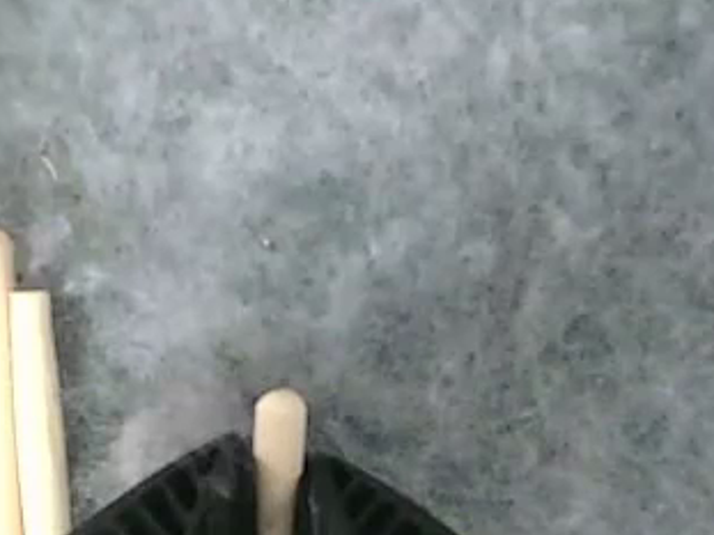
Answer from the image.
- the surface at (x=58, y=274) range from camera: 5.0 inches
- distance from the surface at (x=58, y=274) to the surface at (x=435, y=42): 2.1 inches
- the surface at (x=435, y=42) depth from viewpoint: 4.6 inches
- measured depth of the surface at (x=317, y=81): 4.7 inches
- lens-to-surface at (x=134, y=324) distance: 5.0 inches
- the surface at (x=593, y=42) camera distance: 4.5 inches
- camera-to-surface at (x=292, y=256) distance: 4.8 inches
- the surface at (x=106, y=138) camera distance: 4.9 inches
